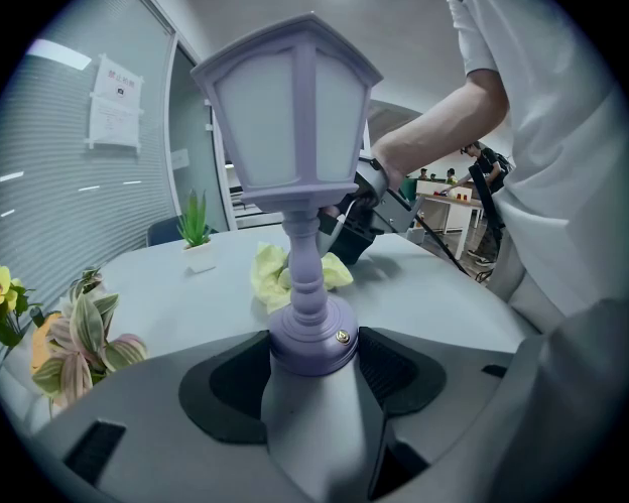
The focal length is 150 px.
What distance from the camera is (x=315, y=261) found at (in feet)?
0.305

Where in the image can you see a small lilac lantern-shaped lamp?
(295, 106)

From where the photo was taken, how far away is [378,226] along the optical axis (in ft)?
0.515

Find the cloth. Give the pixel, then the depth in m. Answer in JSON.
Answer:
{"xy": [270, 275], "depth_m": 0.132}

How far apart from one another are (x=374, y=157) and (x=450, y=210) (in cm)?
335.7

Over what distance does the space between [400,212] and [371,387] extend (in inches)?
6.51

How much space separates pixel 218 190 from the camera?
1.644 m

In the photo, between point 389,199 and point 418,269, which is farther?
point 418,269

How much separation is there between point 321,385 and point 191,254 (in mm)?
251

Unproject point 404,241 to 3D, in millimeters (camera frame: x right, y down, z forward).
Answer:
(187, -21, 288)

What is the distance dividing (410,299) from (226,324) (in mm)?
194

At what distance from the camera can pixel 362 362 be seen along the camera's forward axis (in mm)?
93

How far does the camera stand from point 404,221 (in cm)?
15.3

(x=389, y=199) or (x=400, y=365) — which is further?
(x=389, y=199)

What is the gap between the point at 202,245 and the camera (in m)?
0.212

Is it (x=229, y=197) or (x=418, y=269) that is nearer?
(x=418, y=269)

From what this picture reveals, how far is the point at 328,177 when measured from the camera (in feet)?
0.168

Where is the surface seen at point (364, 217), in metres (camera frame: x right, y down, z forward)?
(0.059, -0.041, 0.173)

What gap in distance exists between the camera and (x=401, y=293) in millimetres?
155
